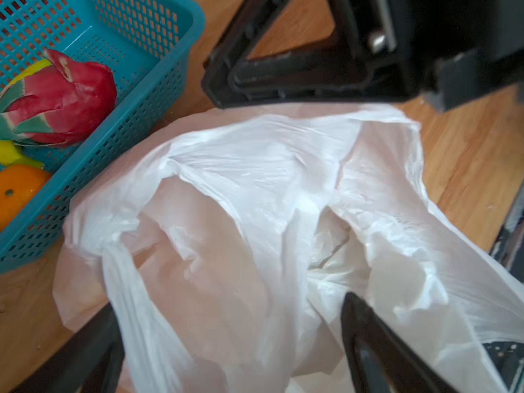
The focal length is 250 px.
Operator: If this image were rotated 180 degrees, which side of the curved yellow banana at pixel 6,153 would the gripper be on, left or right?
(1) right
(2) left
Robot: (2) left
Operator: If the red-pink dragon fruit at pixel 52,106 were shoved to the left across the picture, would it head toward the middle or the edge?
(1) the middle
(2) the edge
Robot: (2) the edge
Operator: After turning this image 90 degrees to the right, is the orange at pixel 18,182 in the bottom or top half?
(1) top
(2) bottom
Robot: (1) top
